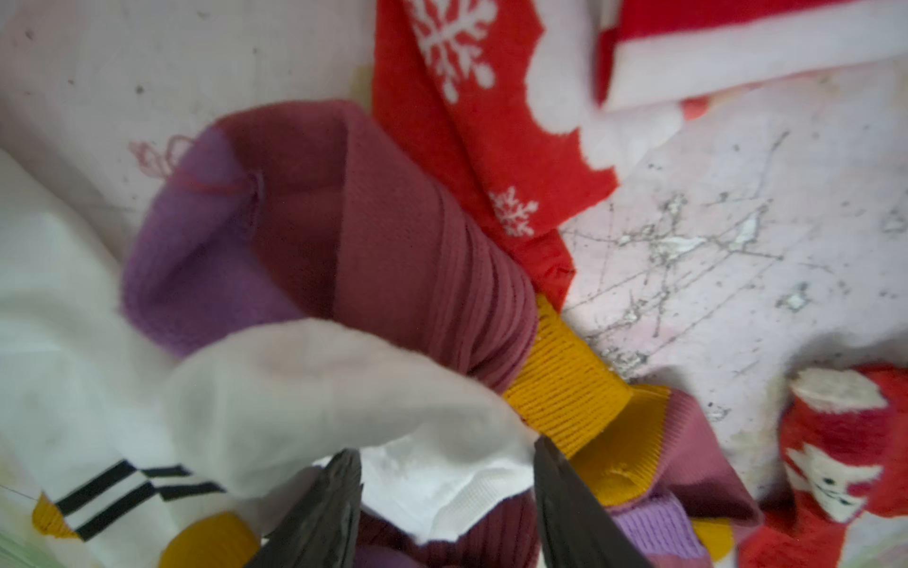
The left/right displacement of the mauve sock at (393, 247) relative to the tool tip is 1.3 centimeters left.
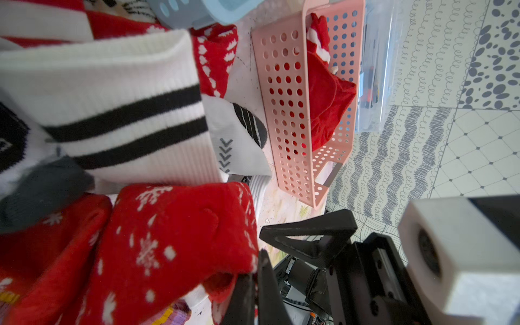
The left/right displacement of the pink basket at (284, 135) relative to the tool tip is 4.4 centimeters right.
